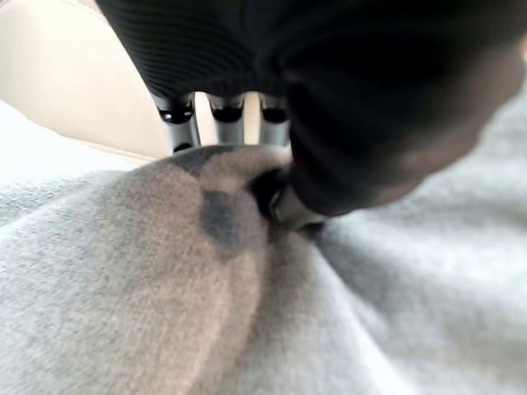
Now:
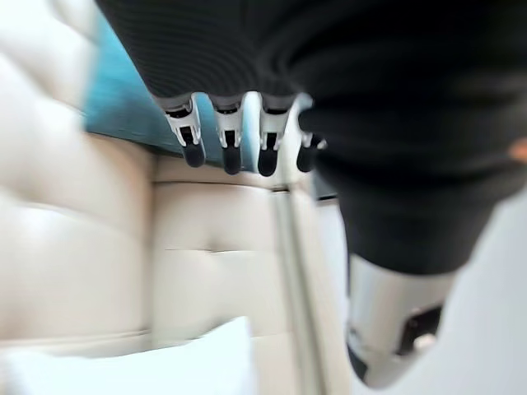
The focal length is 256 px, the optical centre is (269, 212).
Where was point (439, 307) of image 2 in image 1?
on the gripper
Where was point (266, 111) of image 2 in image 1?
on the gripper
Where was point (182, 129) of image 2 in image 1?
on the gripper
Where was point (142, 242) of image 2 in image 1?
hidden
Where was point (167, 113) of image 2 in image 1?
on the gripper
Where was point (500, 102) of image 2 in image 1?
on the gripper
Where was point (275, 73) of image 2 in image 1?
on the gripper
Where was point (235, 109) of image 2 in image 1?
on the gripper
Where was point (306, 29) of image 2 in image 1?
on the gripper
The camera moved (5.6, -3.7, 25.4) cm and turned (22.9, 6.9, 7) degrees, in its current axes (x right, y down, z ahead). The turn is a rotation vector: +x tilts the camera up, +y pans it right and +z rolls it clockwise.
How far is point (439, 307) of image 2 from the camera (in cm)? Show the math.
Match in image 1: it moves with the camera, so can't triangulate
Depth by eye: about 6.7 cm
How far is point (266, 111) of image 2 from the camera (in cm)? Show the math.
Match in image 1: it moves with the camera, so can't triangulate
Depth by eye: about 12.1 cm
